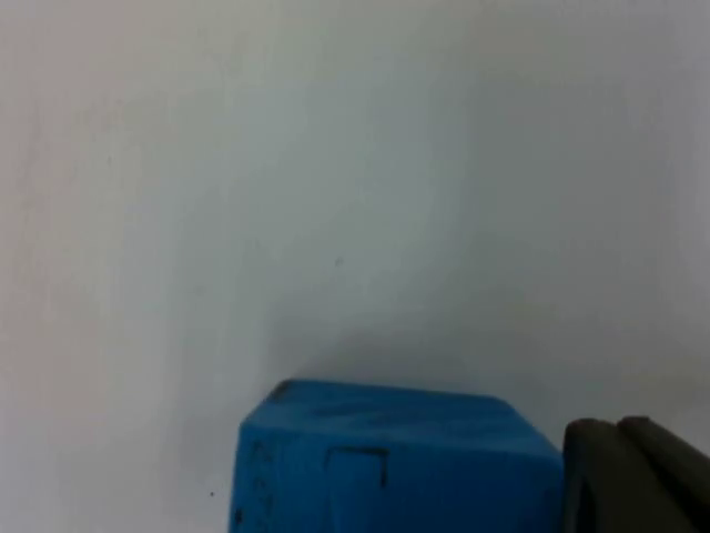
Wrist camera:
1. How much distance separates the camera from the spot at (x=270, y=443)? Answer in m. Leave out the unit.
0.102
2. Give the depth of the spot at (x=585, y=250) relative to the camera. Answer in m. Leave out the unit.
0.151
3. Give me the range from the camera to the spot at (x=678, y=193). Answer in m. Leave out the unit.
0.150
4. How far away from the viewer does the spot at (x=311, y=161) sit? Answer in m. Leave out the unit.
0.156
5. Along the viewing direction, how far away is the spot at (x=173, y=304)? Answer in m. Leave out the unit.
0.157
